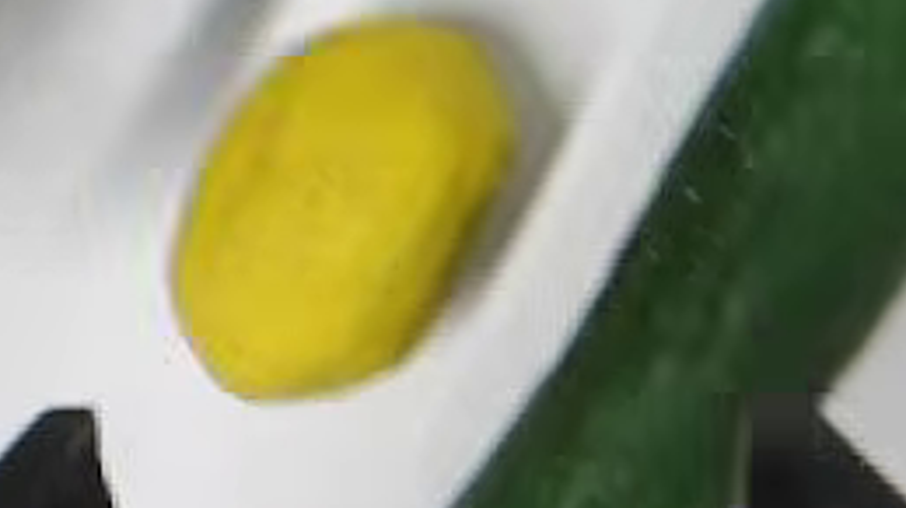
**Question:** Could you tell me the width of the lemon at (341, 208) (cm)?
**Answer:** Something like 4.5 centimetres.

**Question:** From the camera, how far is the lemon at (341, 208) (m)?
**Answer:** Close to 0.265 metres.

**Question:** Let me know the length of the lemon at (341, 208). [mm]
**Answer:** Looks like 68 millimetres.

